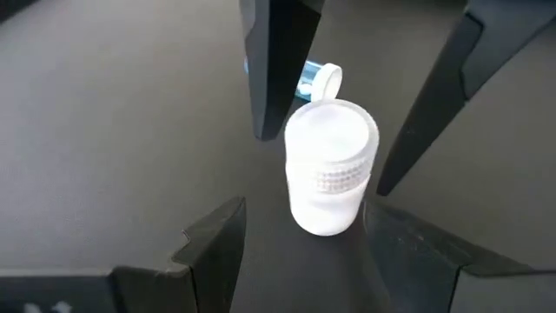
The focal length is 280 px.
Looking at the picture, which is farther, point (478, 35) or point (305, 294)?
point (305, 294)

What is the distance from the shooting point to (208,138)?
176 millimetres

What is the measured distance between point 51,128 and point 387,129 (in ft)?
0.734

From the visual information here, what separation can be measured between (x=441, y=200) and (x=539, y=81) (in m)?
0.118

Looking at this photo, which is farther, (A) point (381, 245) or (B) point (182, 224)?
(B) point (182, 224)

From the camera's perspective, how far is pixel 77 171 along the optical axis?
0.170 meters

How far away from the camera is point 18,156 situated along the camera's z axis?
0.181 metres

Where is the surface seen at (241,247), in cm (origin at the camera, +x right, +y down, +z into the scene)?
(-1.3, 3.0, 9.6)

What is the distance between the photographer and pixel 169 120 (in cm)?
18.8

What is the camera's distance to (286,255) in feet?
0.434

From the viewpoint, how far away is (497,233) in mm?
130

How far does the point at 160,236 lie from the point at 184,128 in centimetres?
7.2

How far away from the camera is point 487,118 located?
0.167 metres

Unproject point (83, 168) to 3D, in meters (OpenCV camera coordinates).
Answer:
(-0.121, 0.006, 0.171)

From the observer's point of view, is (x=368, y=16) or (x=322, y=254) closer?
(x=322, y=254)

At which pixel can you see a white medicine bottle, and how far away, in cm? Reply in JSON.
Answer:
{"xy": [330, 165], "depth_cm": 8.6}

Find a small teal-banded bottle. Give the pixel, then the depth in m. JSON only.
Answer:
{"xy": [317, 80], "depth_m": 0.166}

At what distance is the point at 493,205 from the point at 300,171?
0.357 ft

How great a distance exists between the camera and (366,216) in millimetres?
103
